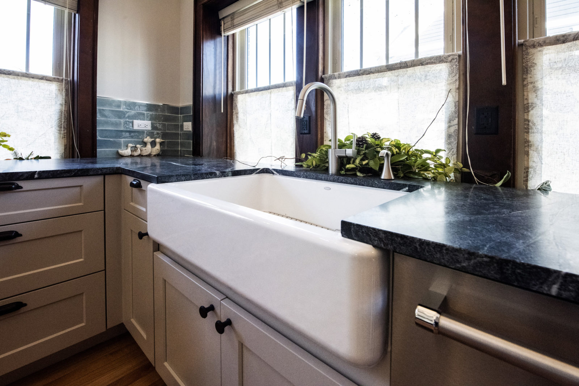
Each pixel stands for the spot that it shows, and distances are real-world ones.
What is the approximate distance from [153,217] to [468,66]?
1.27 m

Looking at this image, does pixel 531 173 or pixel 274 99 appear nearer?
pixel 531 173

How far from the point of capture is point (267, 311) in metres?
0.64

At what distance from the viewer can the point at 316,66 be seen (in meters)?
1.69

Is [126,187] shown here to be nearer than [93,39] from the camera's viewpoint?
Yes

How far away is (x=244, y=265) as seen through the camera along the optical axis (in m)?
0.63

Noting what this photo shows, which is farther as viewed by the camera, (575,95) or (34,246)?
(34,246)

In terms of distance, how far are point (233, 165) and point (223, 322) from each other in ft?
3.30

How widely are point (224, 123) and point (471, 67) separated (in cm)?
171

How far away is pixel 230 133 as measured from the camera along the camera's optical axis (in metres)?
2.37

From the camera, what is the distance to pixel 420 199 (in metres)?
0.73

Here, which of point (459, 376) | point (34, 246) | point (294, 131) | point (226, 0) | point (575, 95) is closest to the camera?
point (459, 376)

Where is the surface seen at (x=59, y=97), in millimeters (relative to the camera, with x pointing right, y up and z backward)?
(-1513, 626, -2018)

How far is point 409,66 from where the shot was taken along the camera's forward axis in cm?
138

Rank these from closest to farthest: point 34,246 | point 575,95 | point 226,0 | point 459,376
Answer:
1. point 459,376
2. point 575,95
3. point 34,246
4. point 226,0

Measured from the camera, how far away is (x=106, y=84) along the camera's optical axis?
86.5 inches

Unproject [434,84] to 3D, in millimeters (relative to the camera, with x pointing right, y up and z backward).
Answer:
(619, 466, -1312)

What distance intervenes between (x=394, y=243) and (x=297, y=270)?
0.55 feet

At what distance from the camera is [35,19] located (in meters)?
1.94

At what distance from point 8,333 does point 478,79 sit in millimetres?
2089

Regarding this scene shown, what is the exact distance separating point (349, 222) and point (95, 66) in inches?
91.8

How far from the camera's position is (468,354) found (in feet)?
1.29

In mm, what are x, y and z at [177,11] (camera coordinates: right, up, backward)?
(-940, 1522, -2576)
